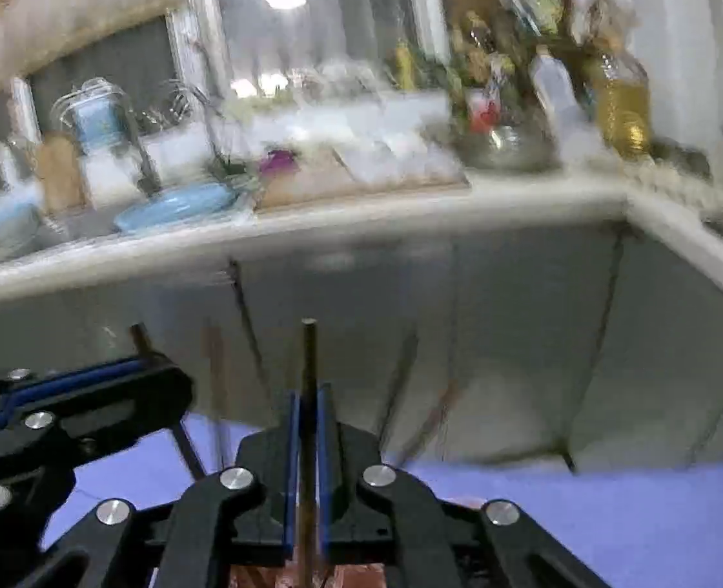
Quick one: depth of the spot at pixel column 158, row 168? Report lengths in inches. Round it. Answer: 40 inches
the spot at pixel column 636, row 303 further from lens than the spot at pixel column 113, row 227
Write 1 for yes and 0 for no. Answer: 0
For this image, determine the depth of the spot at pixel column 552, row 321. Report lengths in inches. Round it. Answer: 30 inches
